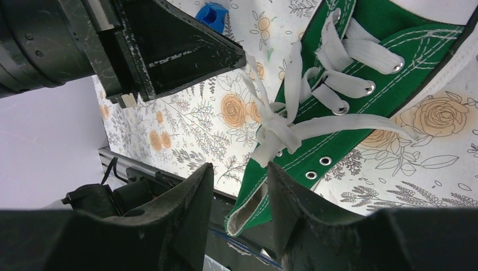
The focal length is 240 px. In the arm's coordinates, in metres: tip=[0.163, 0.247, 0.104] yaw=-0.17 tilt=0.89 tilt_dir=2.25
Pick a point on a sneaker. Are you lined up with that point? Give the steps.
Sneaker: pixel (380, 52)
Going straight down, the gripper lands at: (264, 156)
Error right in the picture ≈ 0.057 m
Error up in the picture ≈ 0.067 m
Picture right, in the arm's axes = (cos(yaw), sin(yaw)) = (cos(-0.17), sin(-0.17)) = (0.986, -0.169)
Picture up, in the arm's axes = (-sin(yaw), cos(yaw)) = (0.169, 0.986)
Move = error right × picture right + error up × picture up = 0.057 × (0.986, -0.169) + 0.067 × (0.169, 0.986) = (0.068, 0.056) m
Target = tip + move = (0.163, 0.247) + (0.068, 0.056) = (0.231, 0.303) m
Length of the move = √(0.068² + 0.056²) = 0.088 m
Lined up (within 0.02 m)? 0.088 ≥ 0.02, so no
